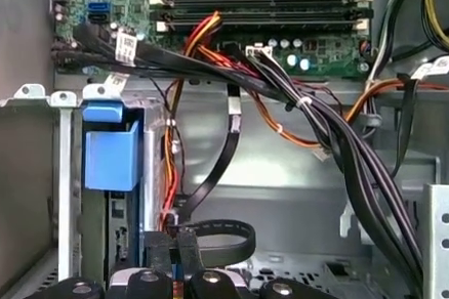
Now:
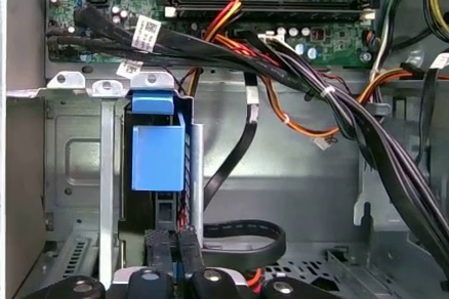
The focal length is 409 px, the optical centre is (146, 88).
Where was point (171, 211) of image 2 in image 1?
[123, 209]
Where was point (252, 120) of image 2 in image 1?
[234, 129]
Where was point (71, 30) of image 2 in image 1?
[73, 45]
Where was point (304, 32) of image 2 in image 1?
[296, 43]
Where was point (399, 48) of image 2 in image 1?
[402, 58]
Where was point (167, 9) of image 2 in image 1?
[159, 24]
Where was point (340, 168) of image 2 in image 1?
[338, 179]
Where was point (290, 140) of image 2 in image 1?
[291, 150]
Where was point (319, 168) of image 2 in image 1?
[319, 179]
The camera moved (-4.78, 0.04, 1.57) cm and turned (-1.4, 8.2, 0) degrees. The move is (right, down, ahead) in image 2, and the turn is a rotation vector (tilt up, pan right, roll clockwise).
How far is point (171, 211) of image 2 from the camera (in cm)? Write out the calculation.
Match in image 1: (123, 209)
Lens distortion: small
Without the rotation = (123, 209) rotated by (1.4, -8.2, 0) degrees = (64, 200)
Shift in x = 64 - 171 = -107 px
Pixels from centre = 64 - 146 = -82 px
Depth = (focal length · move right - pixels from centre · move ahead) / shift = (409 · (-4.78) - (-82) · 1.57) / (-107) = (-1955.02 - (-128.74)) / (-107) = -1826.28 / (-107) = 17.1 cm
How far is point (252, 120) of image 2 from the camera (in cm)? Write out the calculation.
Match in image 1: (234, 129)
Lens distortion: small
Without the rotation = (234, 129) rotated by (1.4, -8.2, 0) degrees = (174, 118)
Shift in x = 174 - 252 = -78 px
Pixels from centre = 174 - 146 = 28 px
Depth = (focal length · move right - pixels from centre · move ahead) / shift = (409 · (-4.78) - 28 · 1.57) / (-78) = (-1955.02 - 43.96) / (-78) = -1998.98 / (-78) = 25.6 cm
